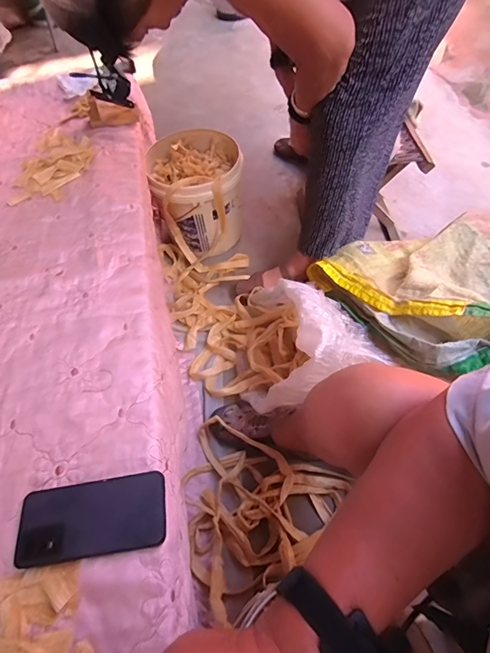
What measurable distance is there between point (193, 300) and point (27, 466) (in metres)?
0.633

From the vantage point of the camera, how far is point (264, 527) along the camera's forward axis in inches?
29.88

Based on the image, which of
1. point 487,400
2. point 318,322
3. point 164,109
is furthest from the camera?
point 164,109

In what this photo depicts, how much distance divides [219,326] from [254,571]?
0.537m

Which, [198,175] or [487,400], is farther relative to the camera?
[198,175]

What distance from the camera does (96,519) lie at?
438 millimetres

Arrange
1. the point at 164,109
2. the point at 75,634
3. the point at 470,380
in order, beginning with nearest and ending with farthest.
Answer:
the point at 470,380 → the point at 75,634 → the point at 164,109

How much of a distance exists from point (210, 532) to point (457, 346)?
574 millimetres

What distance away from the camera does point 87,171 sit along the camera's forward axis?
2.571 ft

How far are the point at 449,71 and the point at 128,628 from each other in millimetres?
2128

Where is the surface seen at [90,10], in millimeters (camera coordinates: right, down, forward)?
(-243, -497, 585)

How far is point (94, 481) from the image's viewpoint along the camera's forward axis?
46.4cm

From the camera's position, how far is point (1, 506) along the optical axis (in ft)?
1.508

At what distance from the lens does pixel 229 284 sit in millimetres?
1078

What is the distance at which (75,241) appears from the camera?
0.685 metres

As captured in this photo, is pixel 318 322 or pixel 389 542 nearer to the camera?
pixel 389 542

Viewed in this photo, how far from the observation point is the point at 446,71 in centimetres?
163.0

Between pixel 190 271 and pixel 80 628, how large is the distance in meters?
0.849

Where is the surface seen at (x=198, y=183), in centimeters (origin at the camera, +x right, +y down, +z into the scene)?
(-11.7, -35.8, 94.7)

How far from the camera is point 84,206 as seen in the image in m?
0.729

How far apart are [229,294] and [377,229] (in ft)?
1.656

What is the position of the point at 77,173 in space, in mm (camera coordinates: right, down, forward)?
(-346, -316, 781)
